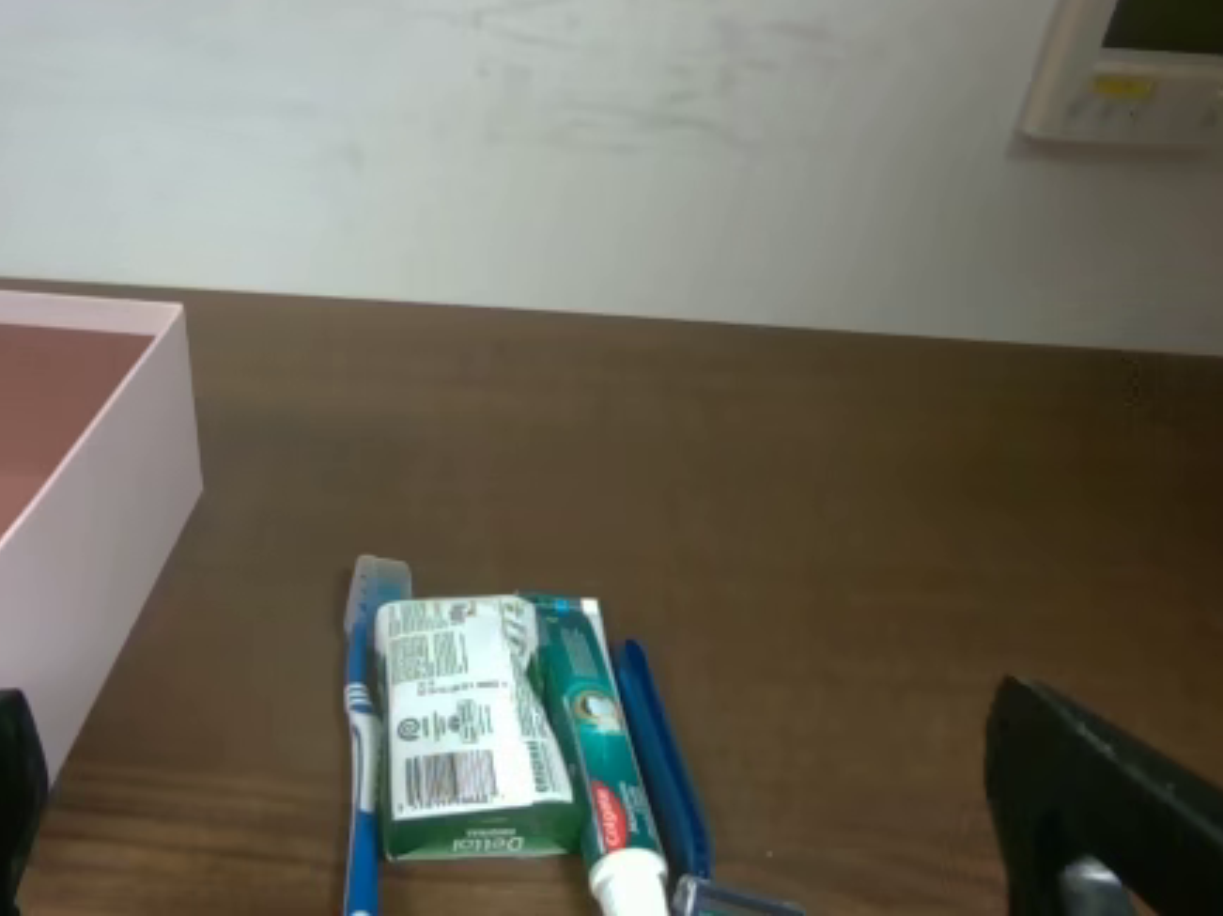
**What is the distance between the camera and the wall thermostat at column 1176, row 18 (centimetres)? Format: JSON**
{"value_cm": 53.2}

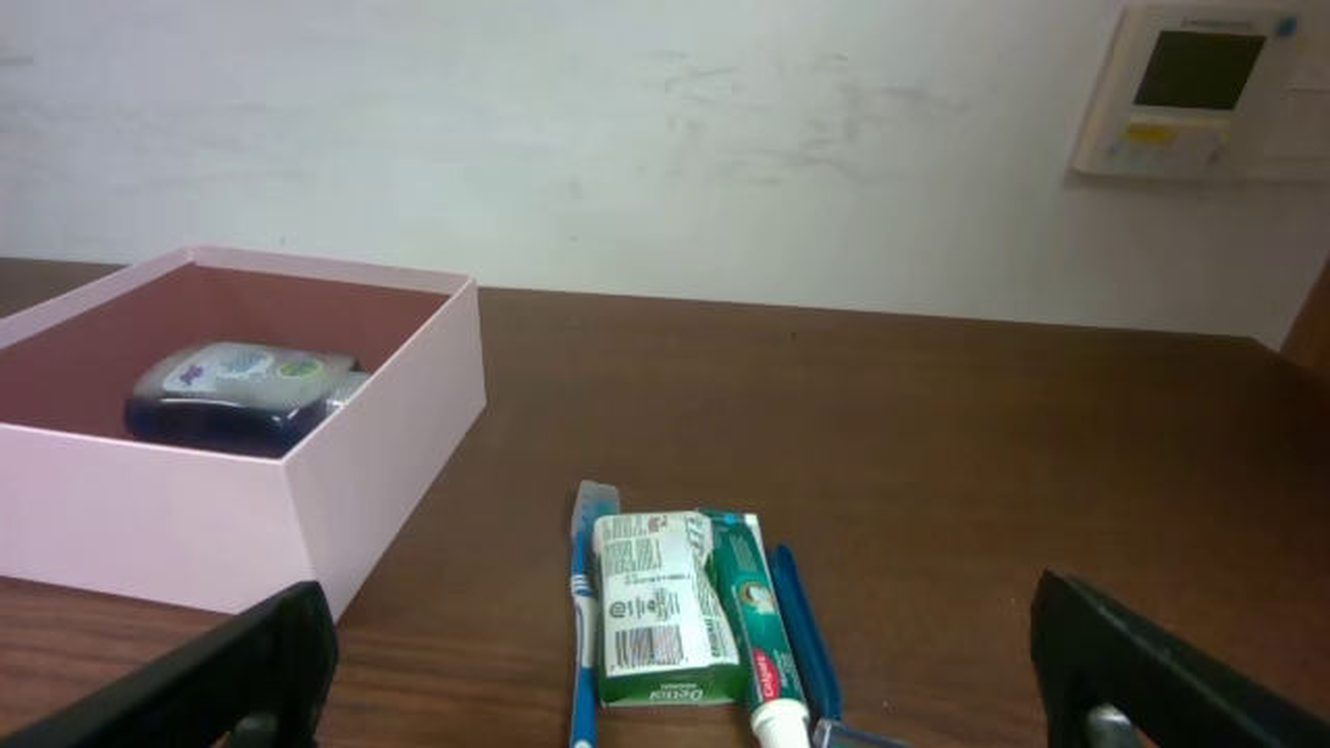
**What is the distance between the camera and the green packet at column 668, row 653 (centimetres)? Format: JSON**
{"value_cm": 25.3}

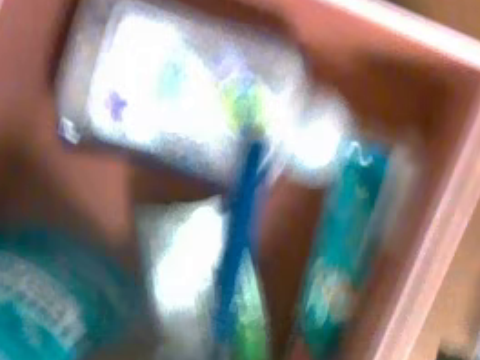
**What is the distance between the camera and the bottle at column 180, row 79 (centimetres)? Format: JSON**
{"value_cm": 25.4}

